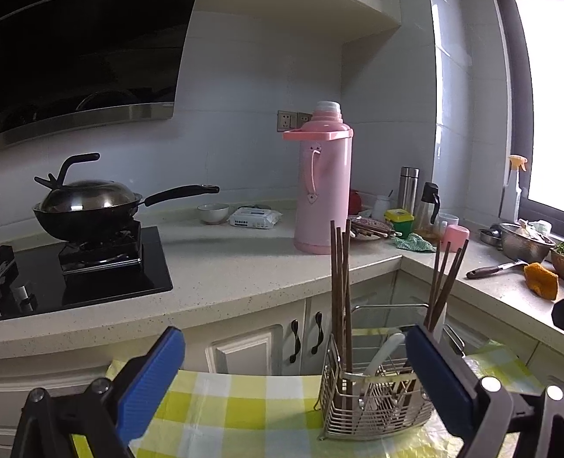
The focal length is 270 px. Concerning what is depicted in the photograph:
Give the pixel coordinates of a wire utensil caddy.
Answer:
(377, 402)

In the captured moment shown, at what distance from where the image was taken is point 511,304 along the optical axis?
39.2 centimetres

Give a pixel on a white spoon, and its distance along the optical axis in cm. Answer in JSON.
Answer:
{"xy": [384, 352], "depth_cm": 27.9}

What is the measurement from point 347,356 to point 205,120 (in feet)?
2.960

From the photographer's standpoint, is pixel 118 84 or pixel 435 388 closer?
pixel 435 388

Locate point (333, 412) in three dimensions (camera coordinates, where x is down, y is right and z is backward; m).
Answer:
(0.206, 0.057, -0.249)

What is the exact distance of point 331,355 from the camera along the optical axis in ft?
0.881

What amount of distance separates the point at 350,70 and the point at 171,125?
0.798m

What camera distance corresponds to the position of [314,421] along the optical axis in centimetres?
29.6

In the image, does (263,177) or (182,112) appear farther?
(263,177)

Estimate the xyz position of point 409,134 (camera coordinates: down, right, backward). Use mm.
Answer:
(-347, 446, -839)

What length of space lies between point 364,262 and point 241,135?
673 mm

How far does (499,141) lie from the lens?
2.584 feet

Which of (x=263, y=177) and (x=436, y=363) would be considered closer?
(x=436, y=363)

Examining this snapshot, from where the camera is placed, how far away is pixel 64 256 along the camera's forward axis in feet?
1.506

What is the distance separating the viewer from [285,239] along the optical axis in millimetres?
754

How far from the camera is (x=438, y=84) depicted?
70.3 cm

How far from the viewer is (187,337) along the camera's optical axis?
443 millimetres

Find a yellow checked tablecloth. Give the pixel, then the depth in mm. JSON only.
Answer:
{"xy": [253, 455], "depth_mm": 242}

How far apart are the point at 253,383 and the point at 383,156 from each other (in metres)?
0.903
